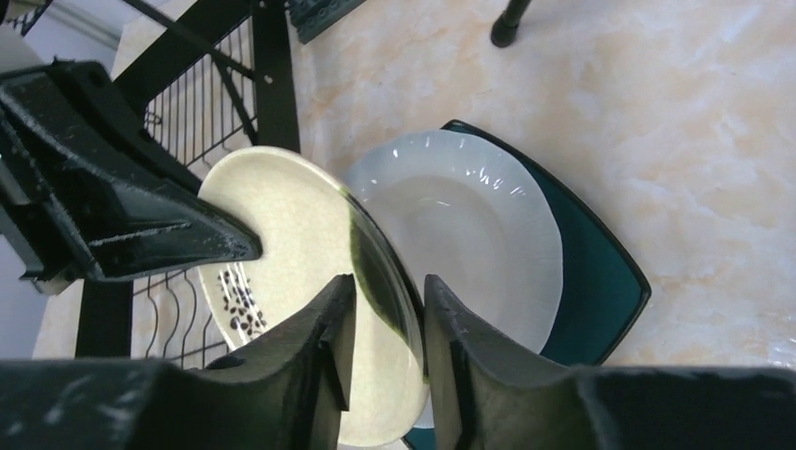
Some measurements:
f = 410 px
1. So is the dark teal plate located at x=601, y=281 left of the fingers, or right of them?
right
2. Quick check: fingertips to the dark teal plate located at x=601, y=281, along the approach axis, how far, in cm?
3.8
